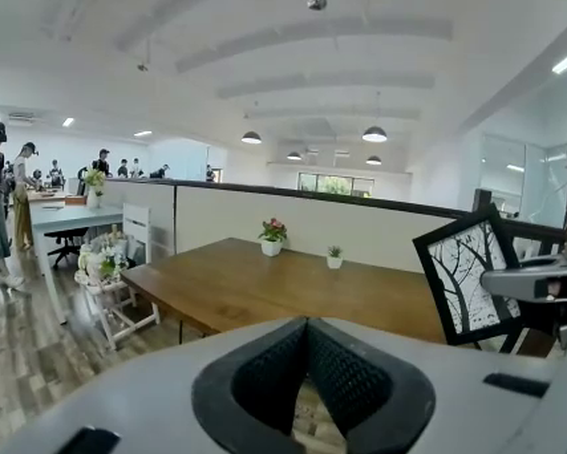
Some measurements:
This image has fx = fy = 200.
| the table at pixel (272, 291) depth estimate | 0.6 metres |
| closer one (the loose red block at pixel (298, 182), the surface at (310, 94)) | not in this picture |
